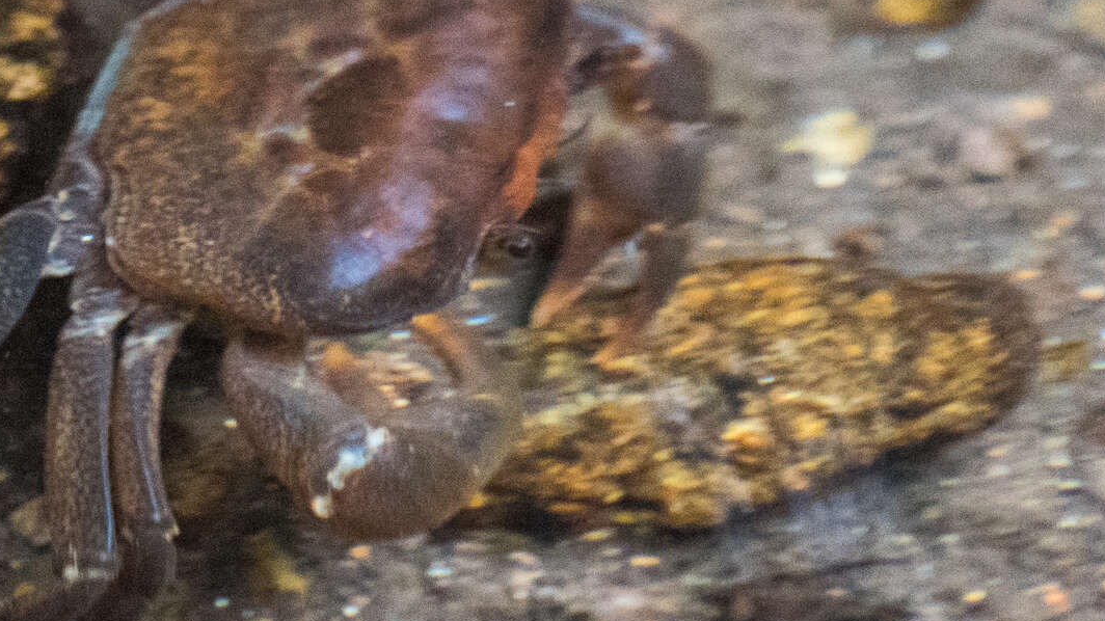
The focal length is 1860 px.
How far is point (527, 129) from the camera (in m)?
0.172
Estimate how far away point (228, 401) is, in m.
0.169
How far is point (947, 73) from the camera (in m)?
0.186
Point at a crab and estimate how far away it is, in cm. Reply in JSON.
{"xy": [292, 215], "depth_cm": 16.8}
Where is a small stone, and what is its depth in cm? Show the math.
Pixel: (757, 388)
Edge pixels: (477, 500), (1029, 325)
Size in pixels = √((1029 - 477)² + (500 - 325)²) = 579 px
True size ≈ 5.1 cm
Depth = focal length × true size / size in pixels = 1860 × 5.1 / 579 = 16.4 cm
